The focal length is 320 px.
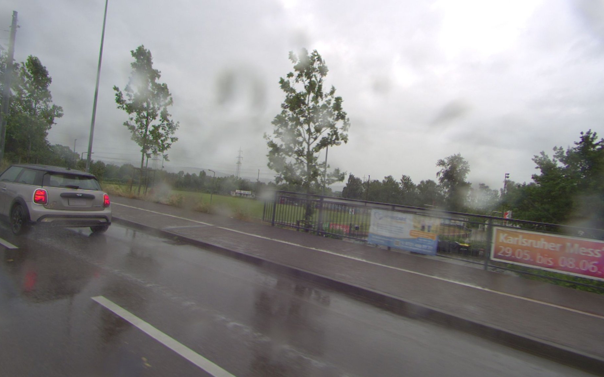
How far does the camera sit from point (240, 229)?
1041 centimetres

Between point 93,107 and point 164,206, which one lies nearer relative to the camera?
point 164,206

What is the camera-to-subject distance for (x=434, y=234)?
28.5 feet

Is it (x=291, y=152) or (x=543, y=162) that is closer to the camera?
(x=291, y=152)

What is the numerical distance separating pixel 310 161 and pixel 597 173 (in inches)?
1020

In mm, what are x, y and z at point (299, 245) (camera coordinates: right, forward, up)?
(-68, 8821, -1504)

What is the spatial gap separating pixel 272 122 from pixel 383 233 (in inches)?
251

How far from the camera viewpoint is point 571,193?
92.4ft

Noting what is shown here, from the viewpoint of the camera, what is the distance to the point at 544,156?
2999 centimetres

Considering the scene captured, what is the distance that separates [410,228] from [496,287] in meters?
2.96

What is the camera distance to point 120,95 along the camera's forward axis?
17369 millimetres

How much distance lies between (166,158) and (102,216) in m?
13.1

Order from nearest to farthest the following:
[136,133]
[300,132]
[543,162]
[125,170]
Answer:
[125,170], [300,132], [136,133], [543,162]

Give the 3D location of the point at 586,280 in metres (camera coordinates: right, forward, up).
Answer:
(6.01, 6.81, -1.87)

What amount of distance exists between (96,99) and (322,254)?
18.5m

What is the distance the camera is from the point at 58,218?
6263 millimetres

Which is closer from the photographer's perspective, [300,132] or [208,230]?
[208,230]

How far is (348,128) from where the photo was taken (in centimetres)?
1271

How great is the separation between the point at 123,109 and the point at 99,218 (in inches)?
497

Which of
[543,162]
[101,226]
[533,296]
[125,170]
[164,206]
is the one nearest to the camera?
[533,296]

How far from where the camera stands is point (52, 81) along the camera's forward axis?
2434cm

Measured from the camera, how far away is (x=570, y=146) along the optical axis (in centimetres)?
2791

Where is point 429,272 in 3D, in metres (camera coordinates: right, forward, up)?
(2.75, 6.96, -1.75)
